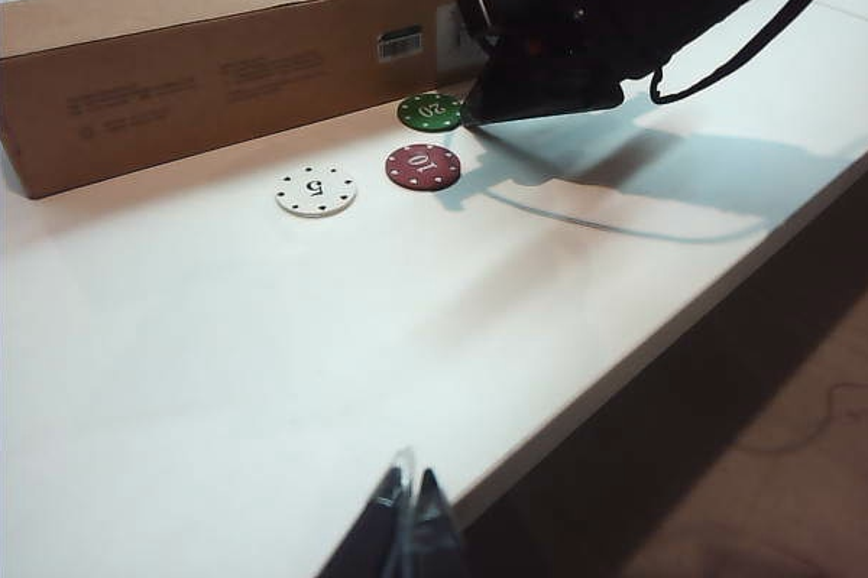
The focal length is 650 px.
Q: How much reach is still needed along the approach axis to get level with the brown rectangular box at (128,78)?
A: About 22.5 cm along the axis.
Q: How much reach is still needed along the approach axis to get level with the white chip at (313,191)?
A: About 21.8 cm along the axis.
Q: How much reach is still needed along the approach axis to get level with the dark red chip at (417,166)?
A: About 24.1 cm along the axis.
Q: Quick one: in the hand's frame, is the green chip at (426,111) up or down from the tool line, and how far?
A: The up/down offset of the green chip at (426,111) from the tool axis, in the end effector's frame, is 4.1 cm down.
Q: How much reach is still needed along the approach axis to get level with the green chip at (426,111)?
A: About 29.5 cm along the axis.
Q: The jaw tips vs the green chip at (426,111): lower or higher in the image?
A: In the image, the jaw tips appear lower than the green chip at (426,111).
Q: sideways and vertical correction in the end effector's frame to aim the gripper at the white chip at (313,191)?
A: The in-plane displacement from the gripper axis to the white chip at (313,191) amounts to 6.9 cm left and 5.5 cm down.
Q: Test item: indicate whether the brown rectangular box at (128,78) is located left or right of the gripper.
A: Left, no doubt.
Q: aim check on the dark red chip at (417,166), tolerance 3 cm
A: no
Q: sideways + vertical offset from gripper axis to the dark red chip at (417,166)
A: The gripper should go 2.1 cm left and 5.2 cm down.
